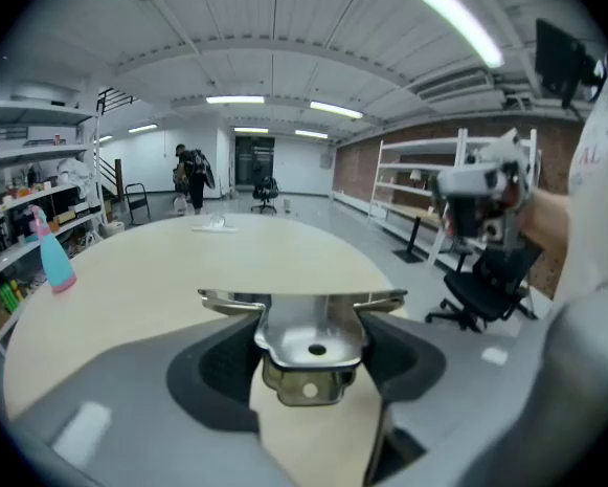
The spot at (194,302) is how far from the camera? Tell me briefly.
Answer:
Its depth is about 25.1 cm.
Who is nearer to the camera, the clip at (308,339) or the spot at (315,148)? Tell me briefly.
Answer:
I'd say the clip at (308,339).
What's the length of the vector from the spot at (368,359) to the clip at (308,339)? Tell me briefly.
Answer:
approx 4.9 cm
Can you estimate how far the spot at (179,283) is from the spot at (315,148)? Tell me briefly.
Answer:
574.7 cm or so.
